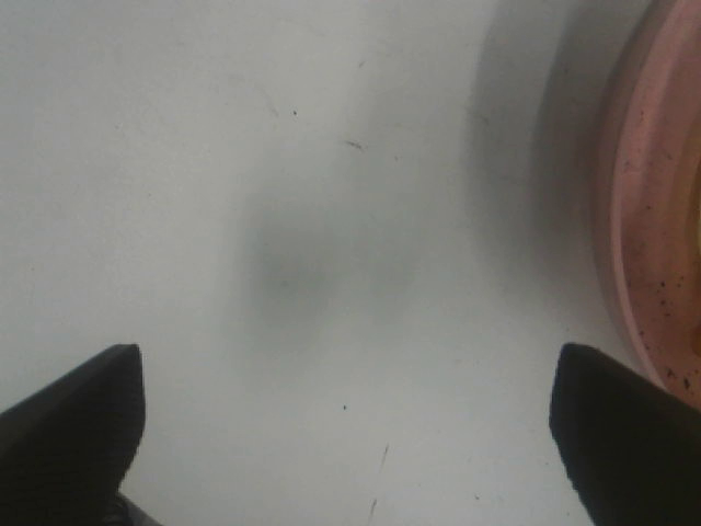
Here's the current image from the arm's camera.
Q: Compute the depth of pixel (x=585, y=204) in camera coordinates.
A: 0.198 m
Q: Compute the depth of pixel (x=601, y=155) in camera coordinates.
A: 0.192 m
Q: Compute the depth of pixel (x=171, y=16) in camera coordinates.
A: 0.176 m
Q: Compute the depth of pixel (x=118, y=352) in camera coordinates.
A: 0.109 m
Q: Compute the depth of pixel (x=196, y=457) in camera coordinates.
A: 0.211 m
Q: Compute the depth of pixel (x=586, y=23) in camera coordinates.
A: 0.185 m
